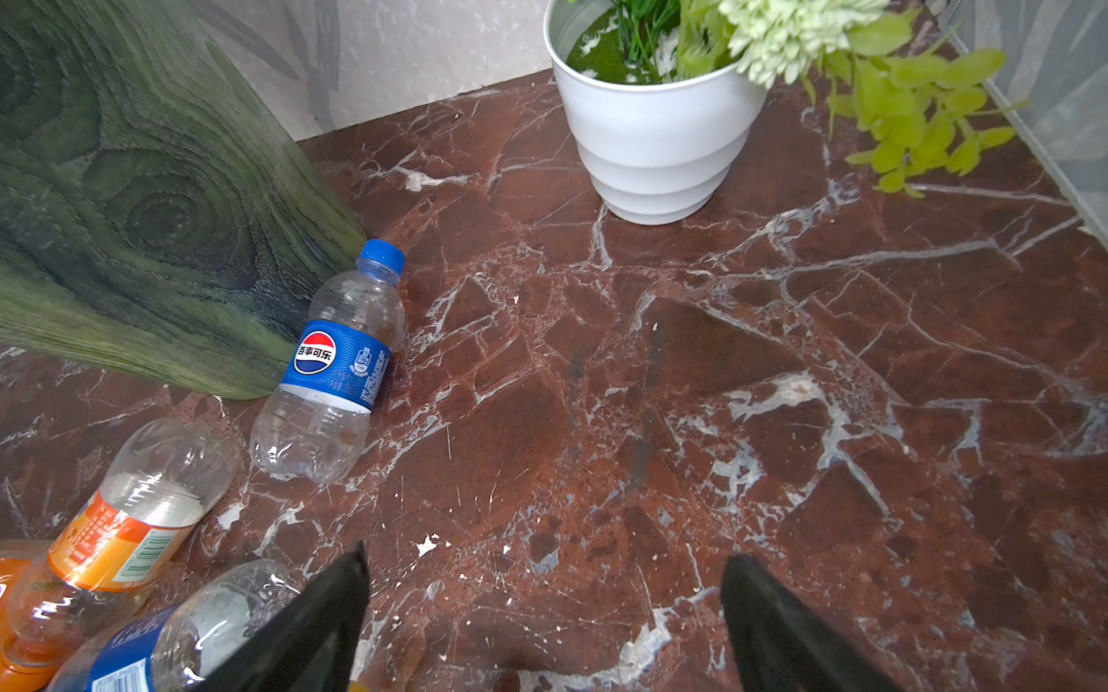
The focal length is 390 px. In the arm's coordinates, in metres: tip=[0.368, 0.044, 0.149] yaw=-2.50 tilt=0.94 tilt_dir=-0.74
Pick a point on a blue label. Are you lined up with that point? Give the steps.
Blue label: at (340, 361)
Going straight down, the gripper lands at: (597, 557)
Error right in the picture ≈ -0.147 m
Error up in the picture ≈ 0.104 m
Picture right, in the arm's axes = (cos(yaw), sin(yaw)) = (cos(-2.50), sin(-2.50)) = (-0.801, -0.598)
Picture up, in the arm's axes = (-sin(yaw), cos(yaw)) = (0.598, -0.801)
Move = error right · picture right + error up · picture up = -0.147 · (-0.801, -0.598) + 0.104 · (0.598, -0.801) = (0.180, 0.005) m
New position = tip + move = (0.368, 0.044) + (0.180, 0.005) = (0.548, 0.049) m
Distance to move = √(0.180² + 0.005²) = 0.180 m
Lined up (within 0.02 m)? 0.180 ≥ 0.02, so no
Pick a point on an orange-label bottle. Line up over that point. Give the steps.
Orange-label bottle: at (109, 553)
Going straight down, the gripper lands at: (597, 557)
Error right in the picture ≈ -0.279 m
Error up in the picture ≈ 0.002 m
Picture right, in the arm's axes = (cos(yaw), sin(yaw)) = (cos(-2.50), sin(-2.50)) = (-0.801, -0.598)
Picture up, in the arm's axes = (-sin(yaw), cos(yaw)) = (0.598, -0.801)
Move = error right · picture right + error up · picture up = -0.279 · (-0.801, -0.598) + 0.002 · (0.598, -0.801) = (0.225, 0.165) m
New position = tip + move = (0.368, 0.044) + (0.225, 0.165) = (0.593, 0.209) m
Distance to move = √(0.225² + 0.165²) = 0.279 m
Already lined up (within 0.02 m)? 0.279 ≥ 0.02, so no
